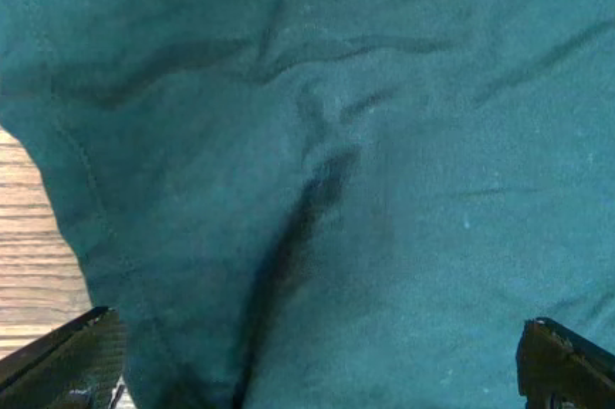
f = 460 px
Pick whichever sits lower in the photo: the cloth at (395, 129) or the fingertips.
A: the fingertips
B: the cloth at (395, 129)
A
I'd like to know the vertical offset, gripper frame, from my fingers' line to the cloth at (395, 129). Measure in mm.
Up by 2 mm
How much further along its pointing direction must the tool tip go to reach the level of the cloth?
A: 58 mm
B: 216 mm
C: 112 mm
C
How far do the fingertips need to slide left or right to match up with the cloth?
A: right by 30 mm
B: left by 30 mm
A
